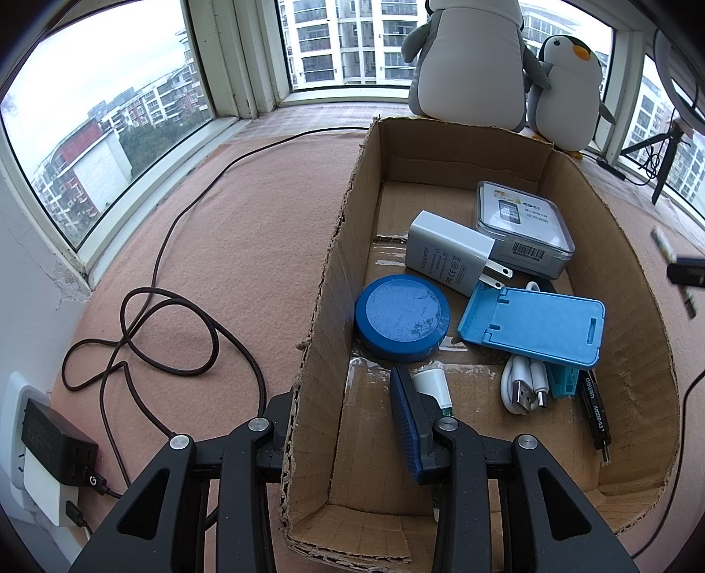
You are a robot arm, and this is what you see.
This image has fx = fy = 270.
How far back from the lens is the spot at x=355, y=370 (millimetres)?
134 mm
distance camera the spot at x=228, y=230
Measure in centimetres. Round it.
21 cm
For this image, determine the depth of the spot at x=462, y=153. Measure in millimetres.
192 mm
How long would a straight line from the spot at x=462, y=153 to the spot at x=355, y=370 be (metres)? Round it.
0.19 m
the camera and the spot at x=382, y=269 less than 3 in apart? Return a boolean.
false
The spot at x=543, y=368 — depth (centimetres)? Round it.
11 cm
